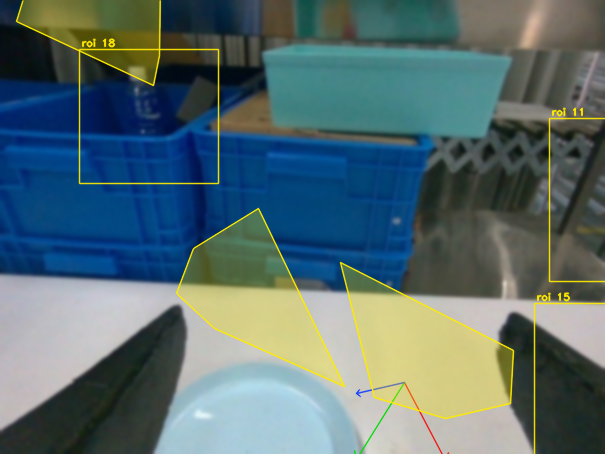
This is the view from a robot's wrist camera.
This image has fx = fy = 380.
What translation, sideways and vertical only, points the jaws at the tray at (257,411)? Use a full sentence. In the wrist camera view, aligning the jaws with the tray at (257,411) takes a move of 6.0 cm to the left and 26.1 cm down.
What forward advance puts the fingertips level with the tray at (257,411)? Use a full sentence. Moving straight along its axis, the tool tip reaches the level of the tray at (257,411) after 15.4 cm.
